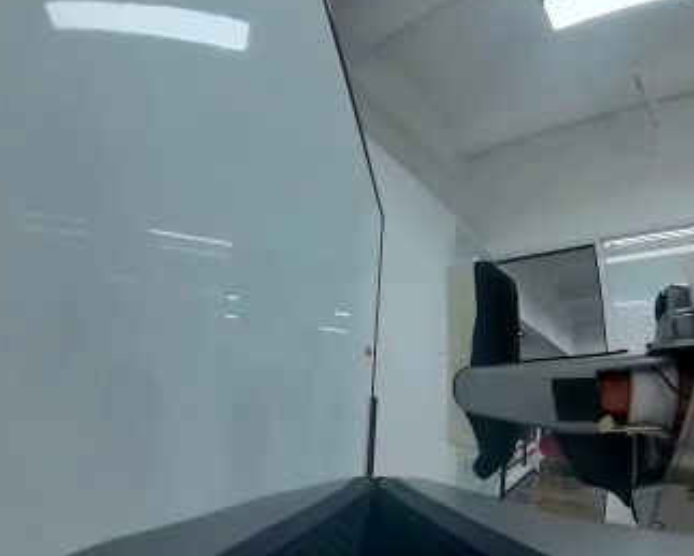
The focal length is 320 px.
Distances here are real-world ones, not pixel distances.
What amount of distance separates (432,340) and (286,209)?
159.2 cm

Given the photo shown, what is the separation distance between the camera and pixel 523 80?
209.3cm

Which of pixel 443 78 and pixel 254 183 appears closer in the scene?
pixel 254 183

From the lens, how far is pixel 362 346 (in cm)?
75.9

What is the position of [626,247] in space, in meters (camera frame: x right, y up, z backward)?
(2.280, 0.312, -2.112)

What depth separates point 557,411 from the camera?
0.12 meters

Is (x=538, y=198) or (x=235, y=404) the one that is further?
(x=538, y=198)

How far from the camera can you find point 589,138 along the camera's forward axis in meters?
2.32

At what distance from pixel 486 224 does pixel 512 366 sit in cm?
300.2

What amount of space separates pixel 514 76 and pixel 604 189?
4.008ft

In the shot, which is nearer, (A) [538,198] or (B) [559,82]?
(B) [559,82]

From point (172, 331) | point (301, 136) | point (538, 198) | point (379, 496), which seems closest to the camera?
point (379, 496)

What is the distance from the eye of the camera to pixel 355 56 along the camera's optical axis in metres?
2.04

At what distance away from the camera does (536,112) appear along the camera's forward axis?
2.34m

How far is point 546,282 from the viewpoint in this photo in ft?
9.31

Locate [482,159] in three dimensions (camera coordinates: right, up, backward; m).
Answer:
(1.267, 1.163, -2.880)

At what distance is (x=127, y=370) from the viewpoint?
0.15 meters

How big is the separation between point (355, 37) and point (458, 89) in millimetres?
870

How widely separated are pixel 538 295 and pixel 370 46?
103.71 inches

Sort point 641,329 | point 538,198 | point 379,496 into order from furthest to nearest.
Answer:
point 538,198
point 641,329
point 379,496

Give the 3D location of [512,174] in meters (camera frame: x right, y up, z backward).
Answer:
(1.493, 0.985, -2.709)

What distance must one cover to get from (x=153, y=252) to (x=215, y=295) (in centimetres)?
6.4

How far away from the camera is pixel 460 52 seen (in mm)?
1976
